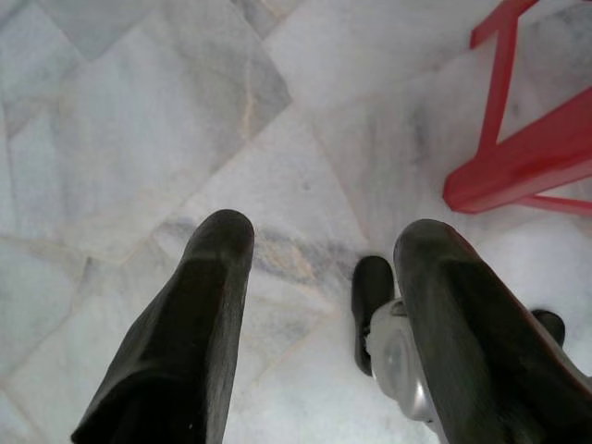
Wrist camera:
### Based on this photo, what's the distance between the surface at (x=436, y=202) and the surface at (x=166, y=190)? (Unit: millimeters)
I get 483 millimeters.

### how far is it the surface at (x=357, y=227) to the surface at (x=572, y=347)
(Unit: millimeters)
~404 millimeters

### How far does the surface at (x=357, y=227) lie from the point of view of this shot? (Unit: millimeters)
The surface at (x=357, y=227) sits about 650 millimeters away.

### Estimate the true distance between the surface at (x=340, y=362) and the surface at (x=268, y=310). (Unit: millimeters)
About 151 millimeters.

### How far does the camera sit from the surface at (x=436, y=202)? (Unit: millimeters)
Around 643 millimeters.

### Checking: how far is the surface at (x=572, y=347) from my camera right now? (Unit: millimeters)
I'd say 613 millimeters.

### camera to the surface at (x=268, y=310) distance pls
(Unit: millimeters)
Depth: 653 millimeters.

